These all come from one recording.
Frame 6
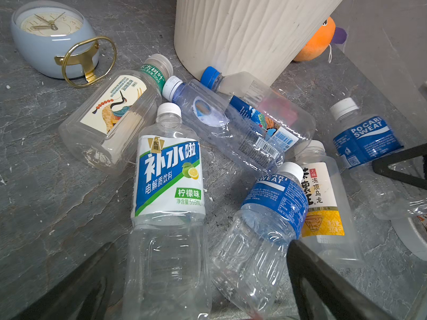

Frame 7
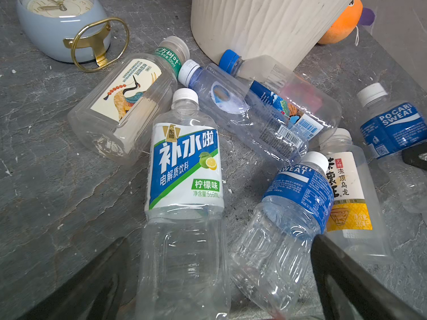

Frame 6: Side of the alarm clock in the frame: left.
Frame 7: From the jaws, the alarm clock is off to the left as seen in the photo.
